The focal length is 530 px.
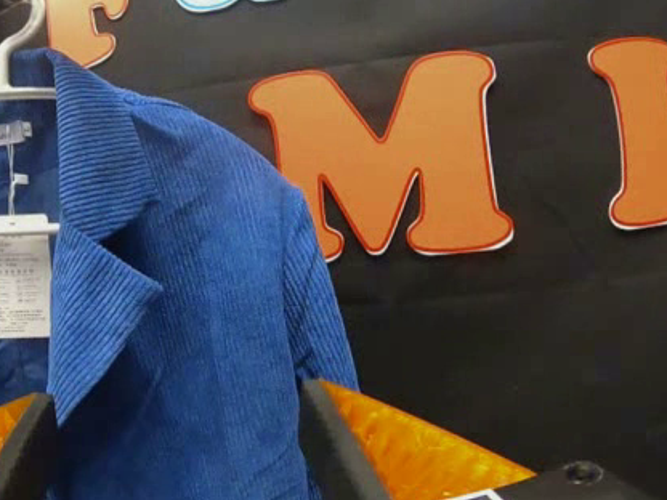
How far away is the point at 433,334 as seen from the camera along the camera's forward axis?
721mm

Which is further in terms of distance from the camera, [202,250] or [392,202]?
[392,202]

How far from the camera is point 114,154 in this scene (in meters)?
0.26

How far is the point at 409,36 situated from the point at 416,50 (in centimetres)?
2.6

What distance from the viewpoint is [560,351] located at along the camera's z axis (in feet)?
2.27

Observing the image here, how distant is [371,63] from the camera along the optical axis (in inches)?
26.95

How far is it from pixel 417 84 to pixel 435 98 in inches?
1.32

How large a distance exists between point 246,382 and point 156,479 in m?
0.11

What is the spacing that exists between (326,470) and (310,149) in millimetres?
633

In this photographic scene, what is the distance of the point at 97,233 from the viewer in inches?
9.92

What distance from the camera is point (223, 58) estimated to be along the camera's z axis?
28.35 inches

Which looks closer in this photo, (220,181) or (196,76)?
(220,181)

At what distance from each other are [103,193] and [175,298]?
9.0cm

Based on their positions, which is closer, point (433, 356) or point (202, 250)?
point (202, 250)

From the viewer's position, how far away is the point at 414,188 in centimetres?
69.9

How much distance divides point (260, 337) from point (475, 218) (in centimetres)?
46.5

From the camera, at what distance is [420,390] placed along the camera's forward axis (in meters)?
0.73

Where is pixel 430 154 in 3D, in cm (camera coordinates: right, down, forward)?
(13.7, -14.0, 68.7)

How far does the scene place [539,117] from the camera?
65.5 centimetres

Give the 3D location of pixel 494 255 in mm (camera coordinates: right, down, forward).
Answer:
(226, 15, 692)

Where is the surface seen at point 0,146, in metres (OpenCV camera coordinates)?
(-0.215, -0.074, 0.276)
